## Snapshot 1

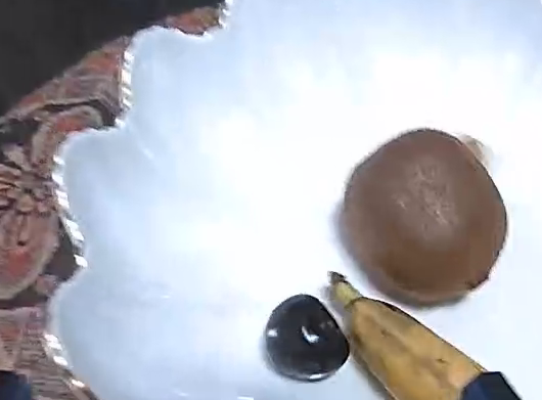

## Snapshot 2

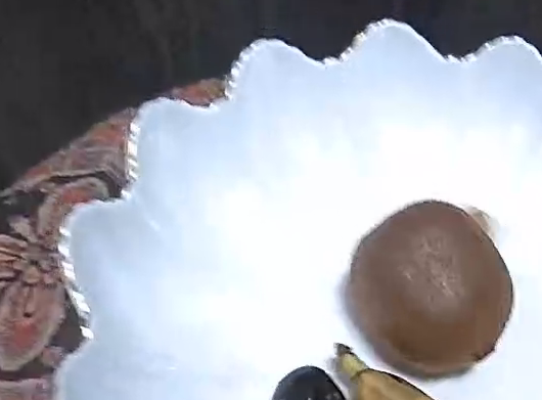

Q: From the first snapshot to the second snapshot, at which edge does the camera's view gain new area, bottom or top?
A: top
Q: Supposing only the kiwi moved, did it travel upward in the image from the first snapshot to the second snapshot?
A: no
